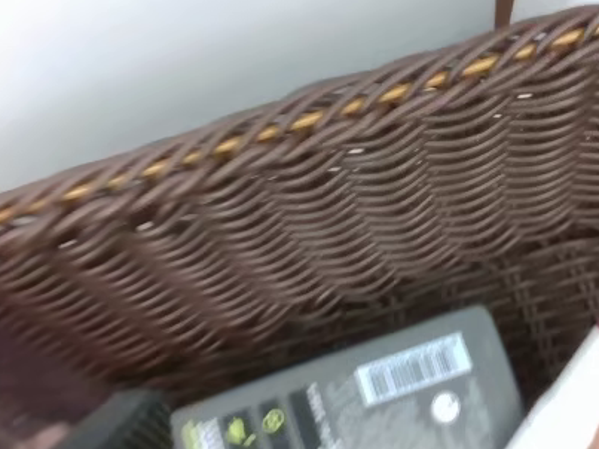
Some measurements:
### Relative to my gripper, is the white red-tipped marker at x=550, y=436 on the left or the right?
Right

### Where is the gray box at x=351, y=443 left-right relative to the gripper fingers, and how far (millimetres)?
17 mm to the left

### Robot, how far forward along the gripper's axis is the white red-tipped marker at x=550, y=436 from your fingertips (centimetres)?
Around 8.9 cm

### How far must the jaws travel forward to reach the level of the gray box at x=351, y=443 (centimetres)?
Around 10.5 cm

